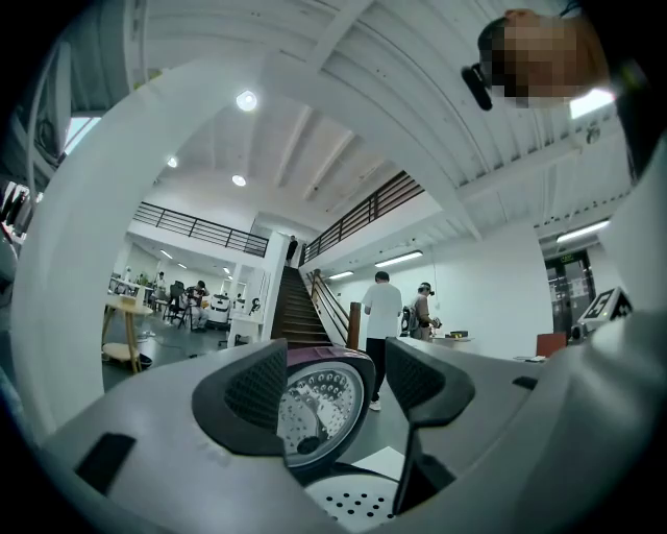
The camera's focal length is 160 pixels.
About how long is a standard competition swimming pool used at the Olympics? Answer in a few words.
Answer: 50 metres
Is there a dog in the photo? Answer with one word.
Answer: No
distance the surface at (389,197) and the spot at (319,402)
In meters, please. Format: JSON
Answer: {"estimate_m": 3.31}
How far back from the lens is the surface at (237,266) in meters? Format: JSON
Answer: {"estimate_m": 5.10}
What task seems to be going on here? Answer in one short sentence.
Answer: A gripper seems to be handling a round appliance with a metallic perforated plate inside.
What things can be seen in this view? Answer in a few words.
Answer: Gripper jaws, round appliance, people, staircase, railings, stool, ceiling lights
